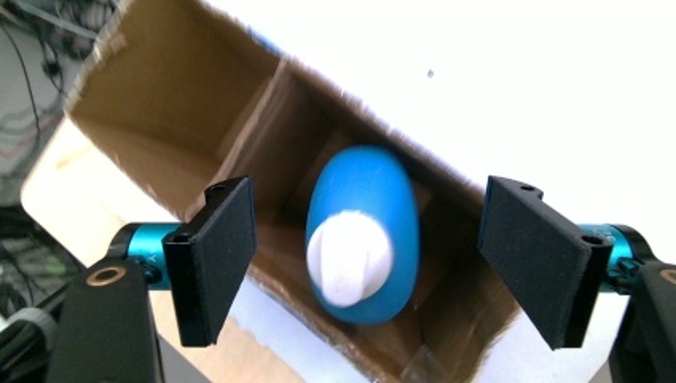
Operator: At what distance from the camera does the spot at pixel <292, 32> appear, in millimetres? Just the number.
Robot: 344
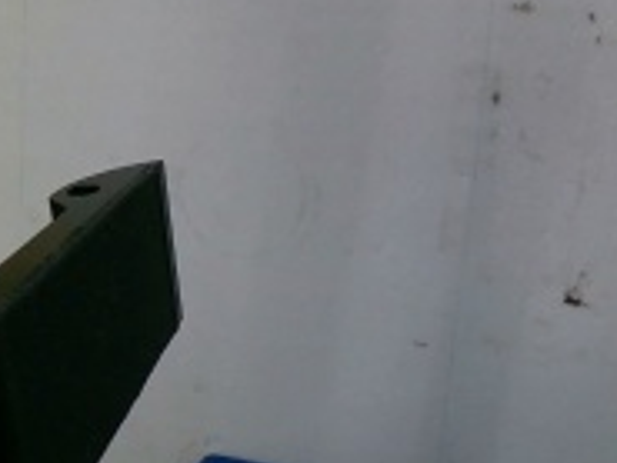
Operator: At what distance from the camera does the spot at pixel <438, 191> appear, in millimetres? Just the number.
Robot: 254
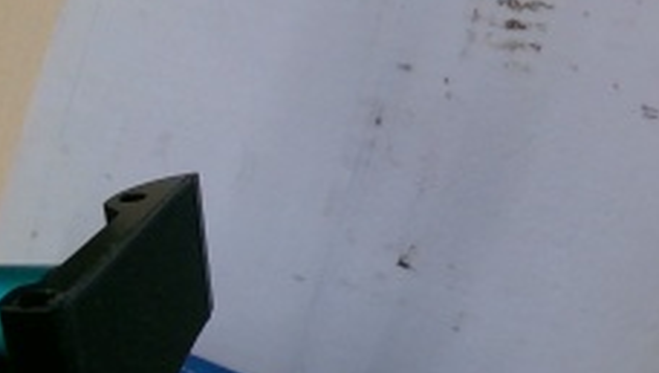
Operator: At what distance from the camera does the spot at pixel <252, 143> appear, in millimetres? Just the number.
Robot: 354
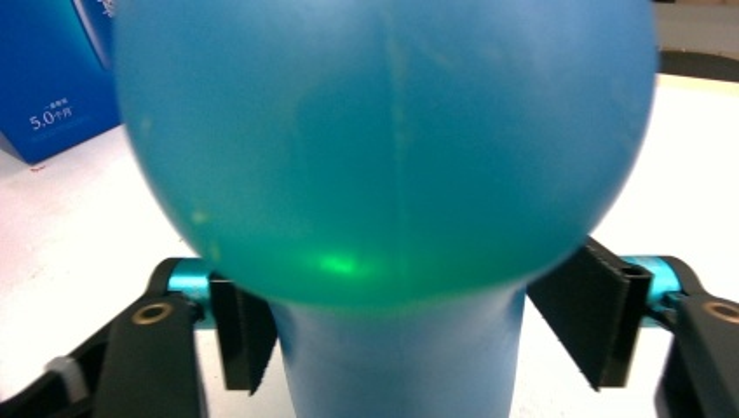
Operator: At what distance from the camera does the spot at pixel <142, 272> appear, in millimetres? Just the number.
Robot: 219
